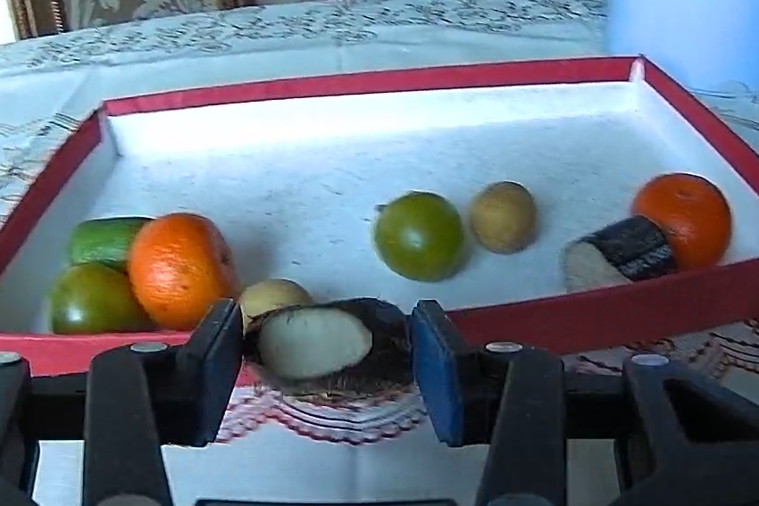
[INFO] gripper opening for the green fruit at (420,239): 0.034 metres
